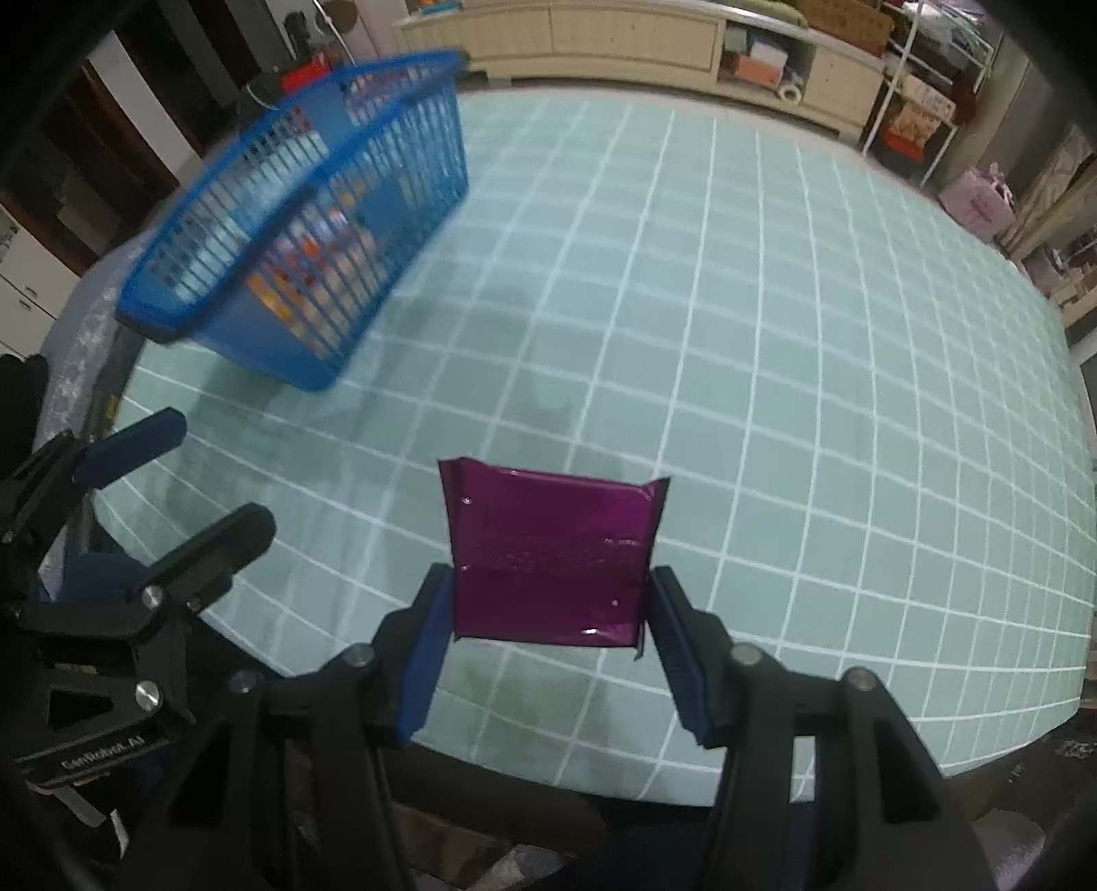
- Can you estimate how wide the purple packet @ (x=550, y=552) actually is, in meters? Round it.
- ~0.06 meters
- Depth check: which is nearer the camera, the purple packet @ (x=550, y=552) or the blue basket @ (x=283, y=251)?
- The purple packet
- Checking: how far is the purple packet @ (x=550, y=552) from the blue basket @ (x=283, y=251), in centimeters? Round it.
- ~19 centimeters
